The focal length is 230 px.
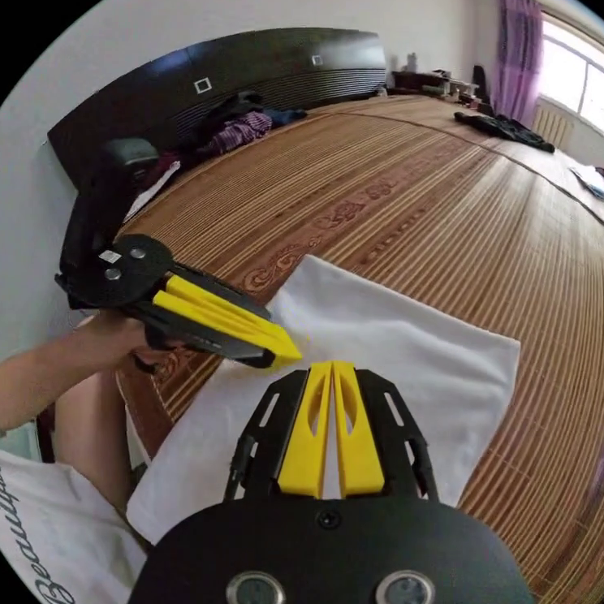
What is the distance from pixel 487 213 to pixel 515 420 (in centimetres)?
54.0

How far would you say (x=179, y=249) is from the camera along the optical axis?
2.158 feet

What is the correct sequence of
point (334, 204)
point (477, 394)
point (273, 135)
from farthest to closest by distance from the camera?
point (273, 135) → point (334, 204) → point (477, 394)

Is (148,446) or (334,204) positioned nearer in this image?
(148,446)

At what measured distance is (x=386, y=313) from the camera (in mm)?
367

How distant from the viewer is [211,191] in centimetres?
84.8

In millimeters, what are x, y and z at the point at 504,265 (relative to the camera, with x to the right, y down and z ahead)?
(436, -99, 379)

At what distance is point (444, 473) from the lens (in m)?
0.214

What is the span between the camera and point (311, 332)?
0.363 m

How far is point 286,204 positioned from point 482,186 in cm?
63.3

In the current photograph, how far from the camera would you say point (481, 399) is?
0.839ft

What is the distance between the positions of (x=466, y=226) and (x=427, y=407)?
45.5 centimetres

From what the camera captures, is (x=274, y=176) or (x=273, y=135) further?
(x=273, y=135)

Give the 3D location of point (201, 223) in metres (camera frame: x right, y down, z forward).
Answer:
(-0.331, -0.263, 0.714)

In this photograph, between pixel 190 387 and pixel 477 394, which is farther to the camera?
pixel 190 387

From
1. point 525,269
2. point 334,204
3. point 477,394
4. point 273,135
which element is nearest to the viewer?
point 477,394

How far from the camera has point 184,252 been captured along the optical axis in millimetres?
640

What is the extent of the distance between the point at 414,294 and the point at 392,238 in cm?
16.0

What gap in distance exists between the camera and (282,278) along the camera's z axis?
1.542 ft

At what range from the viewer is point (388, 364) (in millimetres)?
313

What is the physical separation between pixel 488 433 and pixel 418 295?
264mm

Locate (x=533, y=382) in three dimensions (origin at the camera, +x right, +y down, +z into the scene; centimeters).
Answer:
(38.7, 12.0, 23.9)

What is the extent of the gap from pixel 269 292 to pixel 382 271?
22.6 cm
